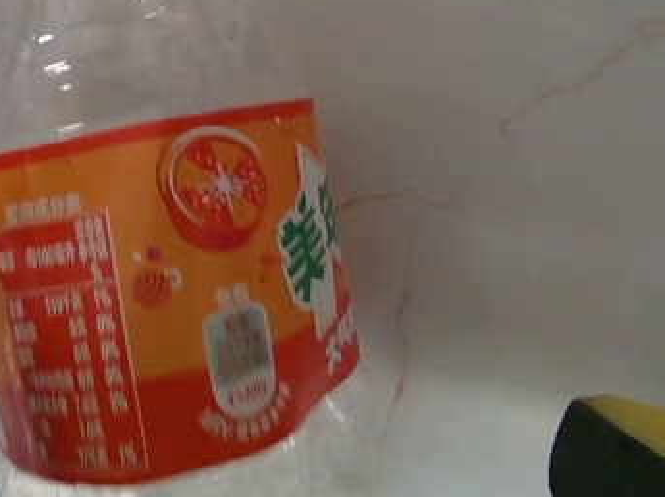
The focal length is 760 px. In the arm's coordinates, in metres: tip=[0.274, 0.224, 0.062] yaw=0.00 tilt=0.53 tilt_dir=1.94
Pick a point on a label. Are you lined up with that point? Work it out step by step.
Label: at (149, 270)
Going straight down, the gripper lands at: (240, 430)
Offset right in the picture ≈ -0.009 m
Offset up in the picture ≈ 0.021 m
Picture right, in the arm's axes = (cos(yaw), sin(yaw)) = (cos(0.00), sin(0.00)) = (1.000, 0.000)
Picture up, in the arm's axes = (-sin(yaw), cos(yaw)) = (0.000, 1.000)
Move = offset right * picture right + offset up * picture up = -0.009 * (1.000, 0.000) + 0.021 * (0.000, 1.000) = (-0.009, 0.021) m
New position = tip + move = (0.274, 0.224) + (-0.009, 0.021) = (0.265, 0.245) m
Distance to move = sqrt((-0.009)^2 + 0.021^2) = 0.023 m
Lined up (within 0.02 m)? 0.023 >= 0.02, so no
